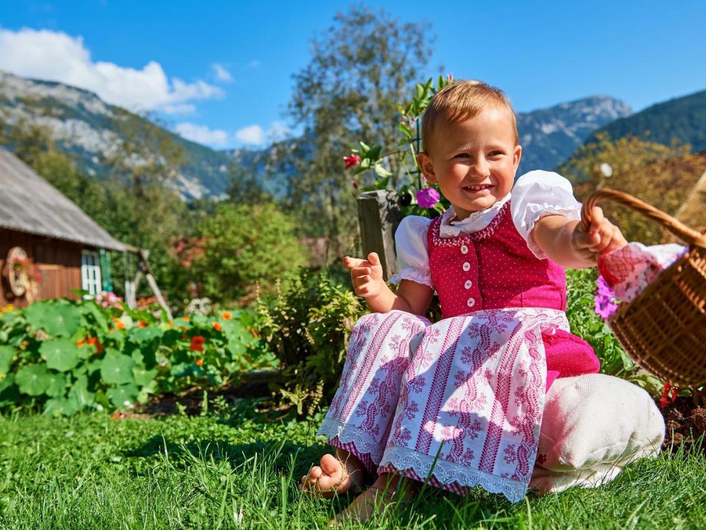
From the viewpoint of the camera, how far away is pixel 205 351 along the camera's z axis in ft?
13.3

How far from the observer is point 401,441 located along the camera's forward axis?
5.16ft

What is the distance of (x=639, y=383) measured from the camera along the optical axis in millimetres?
2599

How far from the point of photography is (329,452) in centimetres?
221

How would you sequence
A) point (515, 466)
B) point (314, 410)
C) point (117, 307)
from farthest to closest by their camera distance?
point (117, 307), point (314, 410), point (515, 466)

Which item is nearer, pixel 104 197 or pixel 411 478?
pixel 411 478

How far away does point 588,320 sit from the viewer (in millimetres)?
2889

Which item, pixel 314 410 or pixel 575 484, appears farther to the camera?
pixel 314 410

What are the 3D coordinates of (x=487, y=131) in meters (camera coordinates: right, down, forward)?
(0.41, -0.41, 1.74)

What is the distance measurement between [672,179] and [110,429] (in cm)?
2181

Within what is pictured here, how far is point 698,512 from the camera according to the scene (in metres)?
1.41

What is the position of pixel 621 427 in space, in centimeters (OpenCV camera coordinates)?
(76, 46, 159)

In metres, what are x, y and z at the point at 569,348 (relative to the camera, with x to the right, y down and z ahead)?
(0.64, 0.25, 1.67)

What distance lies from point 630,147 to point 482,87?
73.9 feet

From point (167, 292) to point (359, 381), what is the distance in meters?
15.4

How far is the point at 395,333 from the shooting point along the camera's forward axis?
177 cm

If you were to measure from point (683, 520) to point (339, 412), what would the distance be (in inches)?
37.1

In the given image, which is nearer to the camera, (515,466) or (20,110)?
(515,466)

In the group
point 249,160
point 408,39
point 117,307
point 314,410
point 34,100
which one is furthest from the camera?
point 34,100

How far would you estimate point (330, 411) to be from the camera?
180cm

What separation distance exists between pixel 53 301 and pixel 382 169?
2640 mm

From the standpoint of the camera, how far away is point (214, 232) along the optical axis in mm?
14479

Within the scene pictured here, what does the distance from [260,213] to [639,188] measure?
537 inches
